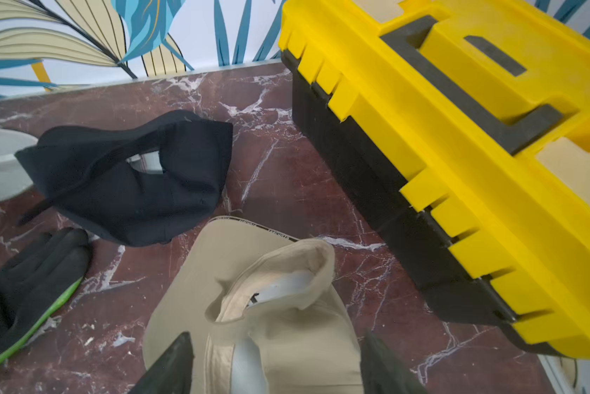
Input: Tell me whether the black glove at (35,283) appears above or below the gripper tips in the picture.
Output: above
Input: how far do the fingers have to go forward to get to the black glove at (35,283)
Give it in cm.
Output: 15.1 cm
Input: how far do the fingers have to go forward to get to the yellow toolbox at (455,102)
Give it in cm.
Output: 11.7 cm
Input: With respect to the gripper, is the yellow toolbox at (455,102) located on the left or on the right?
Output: right
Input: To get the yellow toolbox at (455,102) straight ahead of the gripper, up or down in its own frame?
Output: up
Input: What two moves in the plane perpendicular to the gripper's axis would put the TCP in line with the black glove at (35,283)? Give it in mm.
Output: 288 mm to the left, 113 mm down
